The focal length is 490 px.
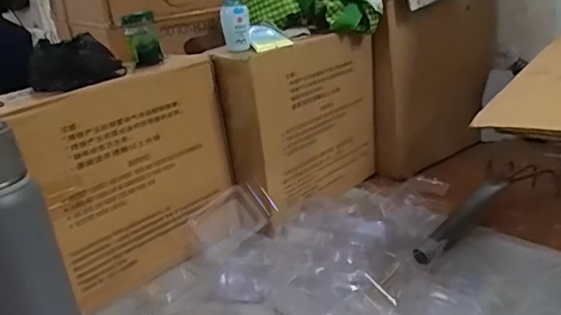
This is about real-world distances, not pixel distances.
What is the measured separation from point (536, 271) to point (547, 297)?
0.152 feet

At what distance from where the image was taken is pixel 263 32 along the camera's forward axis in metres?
0.735

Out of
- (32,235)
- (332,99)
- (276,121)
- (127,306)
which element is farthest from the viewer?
(332,99)

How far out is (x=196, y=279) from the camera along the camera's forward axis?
0.667 m

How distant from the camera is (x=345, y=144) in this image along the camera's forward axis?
2.778ft

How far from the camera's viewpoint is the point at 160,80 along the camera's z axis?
0.643 m

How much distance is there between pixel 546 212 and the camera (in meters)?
0.747

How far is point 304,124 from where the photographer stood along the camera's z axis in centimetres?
75.7

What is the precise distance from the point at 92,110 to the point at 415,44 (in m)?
0.556

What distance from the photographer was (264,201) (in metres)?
0.723

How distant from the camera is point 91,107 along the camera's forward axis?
576 mm

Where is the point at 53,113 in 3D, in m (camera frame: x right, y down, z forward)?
(-0.250, -0.049, 0.548)

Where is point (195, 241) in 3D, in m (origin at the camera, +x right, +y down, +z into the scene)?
(-0.121, 0.120, 0.707)

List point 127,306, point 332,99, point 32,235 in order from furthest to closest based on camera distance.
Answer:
point 332,99 > point 127,306 > point 32,235

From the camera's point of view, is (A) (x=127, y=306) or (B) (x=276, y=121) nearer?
(A) (x=127, y=306)

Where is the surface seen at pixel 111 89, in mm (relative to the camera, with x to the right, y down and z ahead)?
(-204, -82, 599)

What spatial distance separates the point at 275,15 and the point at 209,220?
34.2 cm

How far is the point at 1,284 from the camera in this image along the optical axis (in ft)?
1.617

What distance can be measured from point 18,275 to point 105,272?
5.59 inches

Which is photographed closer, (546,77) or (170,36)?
(546,77)

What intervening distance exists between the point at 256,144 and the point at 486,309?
1.179 ft

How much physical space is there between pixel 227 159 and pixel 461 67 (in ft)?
1.694

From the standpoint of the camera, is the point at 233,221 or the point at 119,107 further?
the point at 233,221
